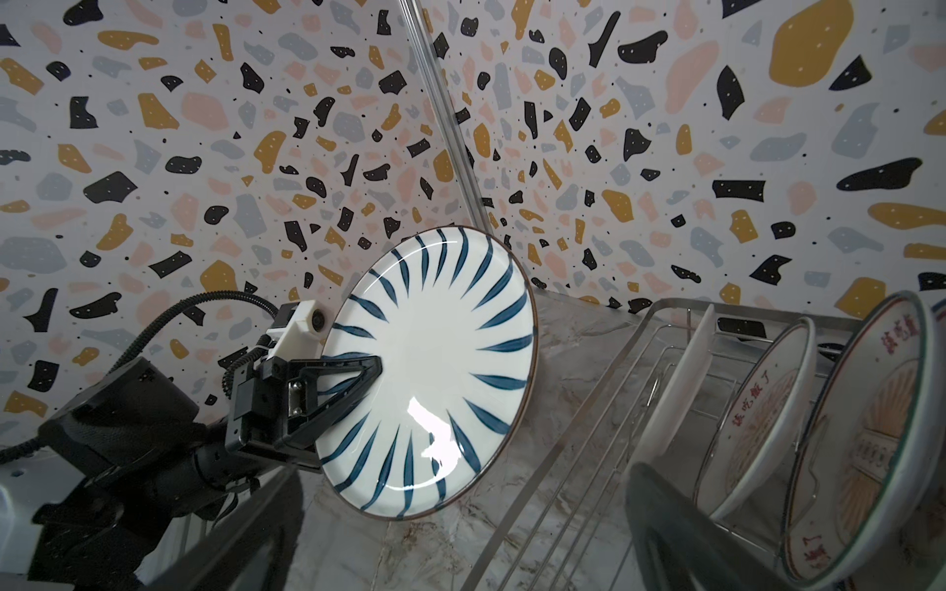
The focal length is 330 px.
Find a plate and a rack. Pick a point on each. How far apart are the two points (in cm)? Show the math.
Plate: at (438, 311), depth ≈ 26.3 cm
Rack: at (559, 542), depth ≈ 34.2 cm
Difference across the image ≈ 25.8 cm
Depth difference = 34.2 - 26.3 = 7.9 cm
Total distance = √(difference across the image² + depth difference²) = √(25.8² + 7.9²) = 27.0 cm
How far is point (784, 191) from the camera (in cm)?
37.1
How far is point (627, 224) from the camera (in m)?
0.544
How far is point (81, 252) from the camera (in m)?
0.495
